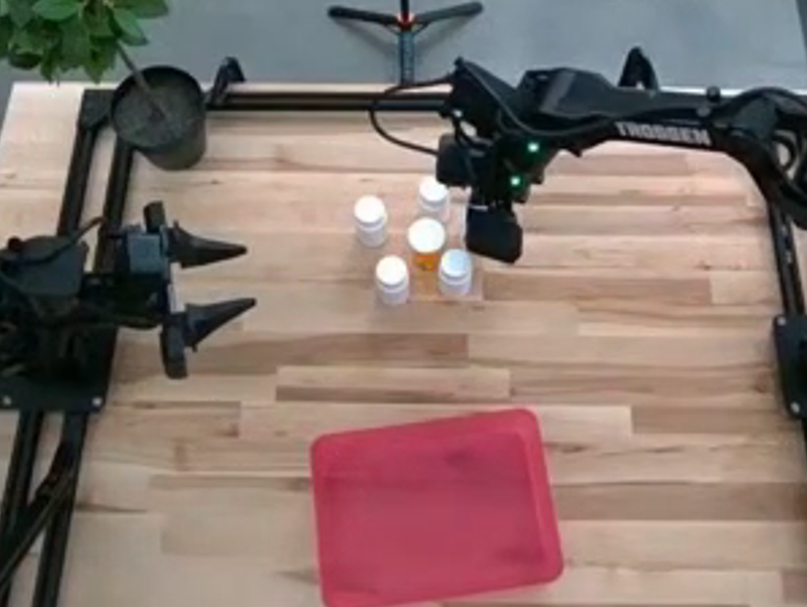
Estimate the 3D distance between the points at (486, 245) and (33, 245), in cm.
44.6
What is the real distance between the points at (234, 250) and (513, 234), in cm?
30.1
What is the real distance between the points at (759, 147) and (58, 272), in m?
0.614
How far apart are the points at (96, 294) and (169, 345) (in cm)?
9.1
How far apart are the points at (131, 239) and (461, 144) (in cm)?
36.4
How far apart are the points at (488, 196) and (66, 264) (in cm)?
44.7
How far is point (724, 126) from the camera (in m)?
0.732
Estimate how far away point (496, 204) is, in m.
0.969
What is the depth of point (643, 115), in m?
0.779
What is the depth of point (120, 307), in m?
0.843
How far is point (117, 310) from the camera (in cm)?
84.3
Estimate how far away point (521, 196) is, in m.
0.975
